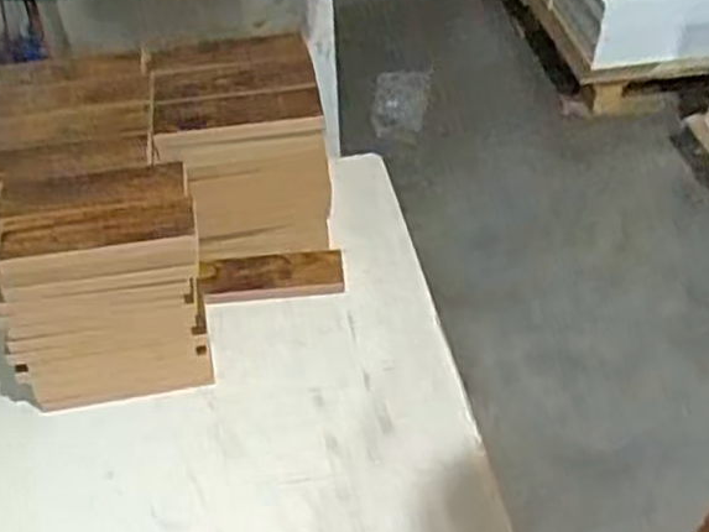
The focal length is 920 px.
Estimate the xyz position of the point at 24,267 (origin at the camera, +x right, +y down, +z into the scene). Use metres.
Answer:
(-0.285, 0.001, 0.779)

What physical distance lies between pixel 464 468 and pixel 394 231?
37.0cm

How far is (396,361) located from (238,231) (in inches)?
9.06

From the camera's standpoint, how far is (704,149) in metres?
2.571

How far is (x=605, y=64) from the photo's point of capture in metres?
2.766

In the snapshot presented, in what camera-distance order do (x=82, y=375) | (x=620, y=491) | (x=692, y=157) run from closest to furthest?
1. (x=82, y=375)
2. (x=620, y=491)
3. (x=692, y=157)

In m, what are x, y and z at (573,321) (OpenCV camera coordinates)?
(0.514, 0.130, 2.205)

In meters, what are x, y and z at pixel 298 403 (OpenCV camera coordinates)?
(-0.056, 0.139, 0.924)

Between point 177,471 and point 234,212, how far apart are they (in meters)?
0.298

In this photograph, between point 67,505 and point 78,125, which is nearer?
point 67,505

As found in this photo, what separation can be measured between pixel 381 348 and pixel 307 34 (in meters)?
1.187

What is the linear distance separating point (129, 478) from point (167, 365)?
116 mm

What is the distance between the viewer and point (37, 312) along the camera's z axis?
815 mm

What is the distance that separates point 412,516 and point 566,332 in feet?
4.678

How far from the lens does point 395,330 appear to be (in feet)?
3.308

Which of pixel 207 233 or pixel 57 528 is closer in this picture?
pixel 57 528

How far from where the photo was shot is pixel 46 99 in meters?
0.940

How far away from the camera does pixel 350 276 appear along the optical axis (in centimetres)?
105.2

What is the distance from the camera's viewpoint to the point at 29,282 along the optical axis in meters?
0.792

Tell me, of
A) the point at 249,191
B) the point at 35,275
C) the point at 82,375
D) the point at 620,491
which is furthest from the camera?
the point at 620,491

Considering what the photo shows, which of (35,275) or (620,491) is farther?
(620,491)

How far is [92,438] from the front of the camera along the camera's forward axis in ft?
2.897

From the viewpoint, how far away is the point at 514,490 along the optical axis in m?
1.811
